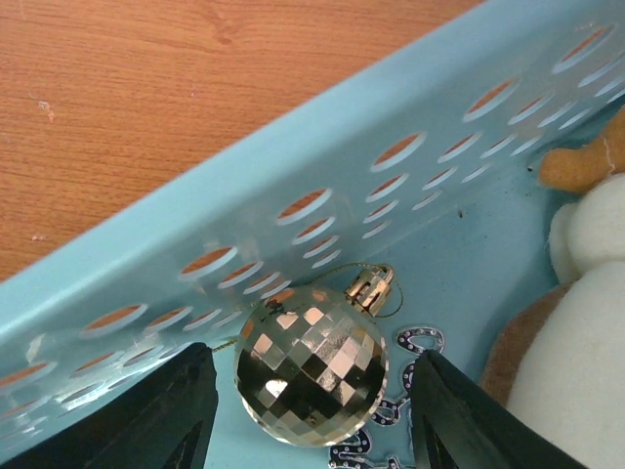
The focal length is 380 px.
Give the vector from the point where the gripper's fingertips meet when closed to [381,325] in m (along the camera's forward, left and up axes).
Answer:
(0.019, -0.019, 0.005)

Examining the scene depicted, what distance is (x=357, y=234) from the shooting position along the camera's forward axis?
8.9cm

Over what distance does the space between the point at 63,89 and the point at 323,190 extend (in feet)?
0.421

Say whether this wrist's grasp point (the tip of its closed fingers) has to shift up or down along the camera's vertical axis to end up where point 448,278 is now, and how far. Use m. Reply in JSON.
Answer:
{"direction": "up", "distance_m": 0.019}

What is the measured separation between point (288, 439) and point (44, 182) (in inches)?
4.54

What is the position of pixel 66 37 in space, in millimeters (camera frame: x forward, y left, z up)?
(136, 89, 70)

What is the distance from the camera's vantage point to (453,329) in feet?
0.368

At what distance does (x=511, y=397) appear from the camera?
0.097 m

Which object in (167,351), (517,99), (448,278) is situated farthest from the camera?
(448,278)

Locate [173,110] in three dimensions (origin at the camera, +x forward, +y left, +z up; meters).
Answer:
(0.129, 0.047, 0.041)

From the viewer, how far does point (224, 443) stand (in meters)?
0.111

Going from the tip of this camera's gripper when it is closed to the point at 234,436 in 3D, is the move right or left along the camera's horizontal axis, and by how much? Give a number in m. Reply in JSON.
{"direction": "left", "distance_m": 0.024}

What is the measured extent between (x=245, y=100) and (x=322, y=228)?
0.251ft

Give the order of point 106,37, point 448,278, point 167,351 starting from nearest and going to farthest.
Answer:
point 167,351 < point 448,278 < point 106,37

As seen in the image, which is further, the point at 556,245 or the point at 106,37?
the point at 106,37

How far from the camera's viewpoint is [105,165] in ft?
0.421

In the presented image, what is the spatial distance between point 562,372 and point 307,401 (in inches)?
2.53

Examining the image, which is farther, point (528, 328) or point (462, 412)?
point (528, 328)

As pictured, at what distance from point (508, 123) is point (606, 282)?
2.23 inches

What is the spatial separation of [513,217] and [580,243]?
1.9 cm

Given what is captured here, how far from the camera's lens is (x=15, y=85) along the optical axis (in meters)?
0.135

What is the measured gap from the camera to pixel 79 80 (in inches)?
5.26

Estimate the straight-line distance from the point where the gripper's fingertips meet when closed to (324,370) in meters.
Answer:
0.012

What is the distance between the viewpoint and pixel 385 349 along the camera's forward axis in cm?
9.5

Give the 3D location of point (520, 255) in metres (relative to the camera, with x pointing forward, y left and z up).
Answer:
(0.115, -0.063, -0.007)

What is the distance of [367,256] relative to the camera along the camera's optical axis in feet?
0.382

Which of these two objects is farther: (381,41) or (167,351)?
(381,41)
